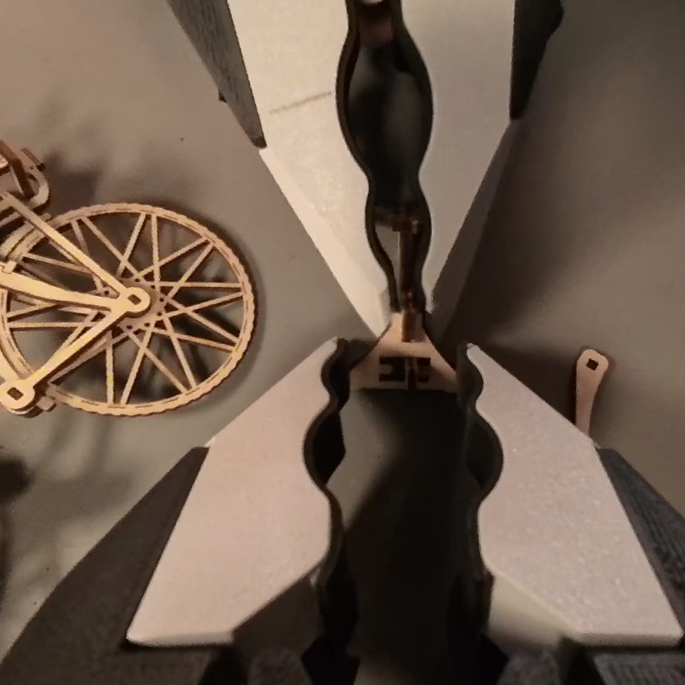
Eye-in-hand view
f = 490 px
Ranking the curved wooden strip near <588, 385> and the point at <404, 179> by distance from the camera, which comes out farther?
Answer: The point at <404, 179>
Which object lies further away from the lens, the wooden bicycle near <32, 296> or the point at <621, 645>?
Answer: The wooden bicycle near <32, 296>
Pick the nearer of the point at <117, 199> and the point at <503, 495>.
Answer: The point at <503, 495>
